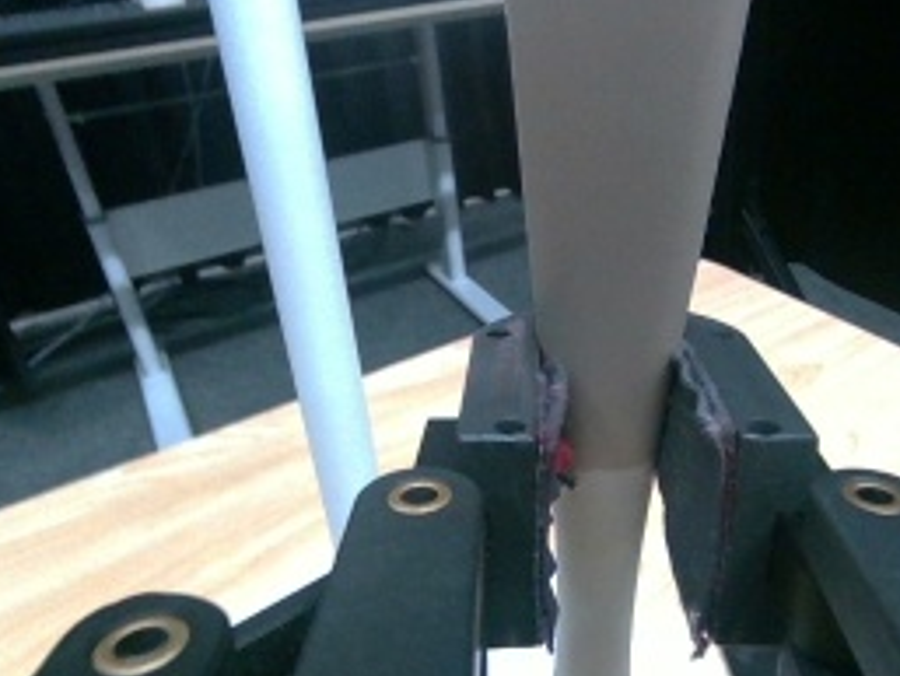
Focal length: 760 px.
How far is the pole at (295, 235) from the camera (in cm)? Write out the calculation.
True size ≈ 1.9 cm
Opposite edges: (262, 242), (335, 228)
Size in the image = sqrt((335 - 262)^2 + (242 - 228)^2) = 74 px
Distance from the camera = focal length * true size / size in the image = 760 * 1.9 / 74 = 19.5 cm
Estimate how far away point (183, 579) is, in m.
0.394
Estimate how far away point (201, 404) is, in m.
1.599
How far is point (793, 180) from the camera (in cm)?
158.1
